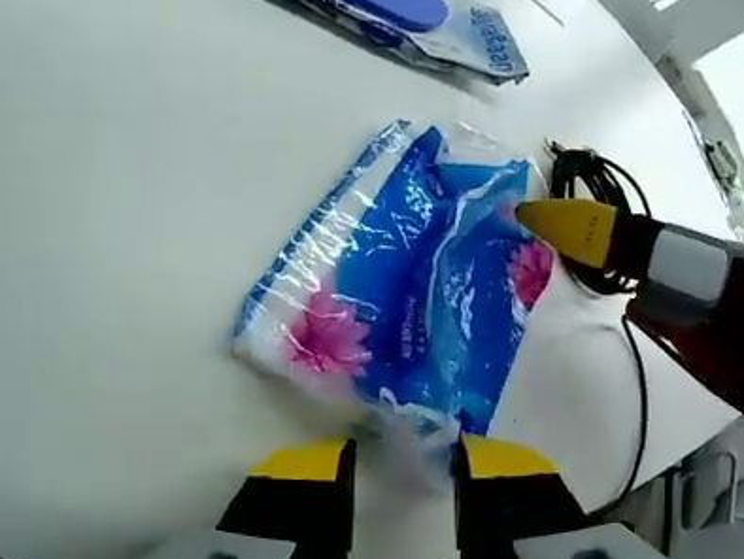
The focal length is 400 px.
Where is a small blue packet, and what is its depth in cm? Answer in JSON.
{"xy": [389, 306], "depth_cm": 13.9}
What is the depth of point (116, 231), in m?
0.100
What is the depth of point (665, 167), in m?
0.524
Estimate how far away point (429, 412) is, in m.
0.122
